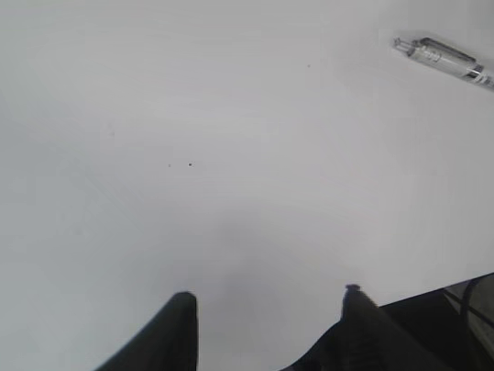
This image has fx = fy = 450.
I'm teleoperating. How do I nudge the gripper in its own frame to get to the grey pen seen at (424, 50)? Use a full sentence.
Relative to the jaws and in their own frame, the grey pen seen at (424, 50) is 4.0 in to the right, 2.4 in up and 8.2 in forward.
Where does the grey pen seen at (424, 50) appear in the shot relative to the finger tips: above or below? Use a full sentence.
In the shot, the grey pen seen at (424, 50) is above the finger tips.
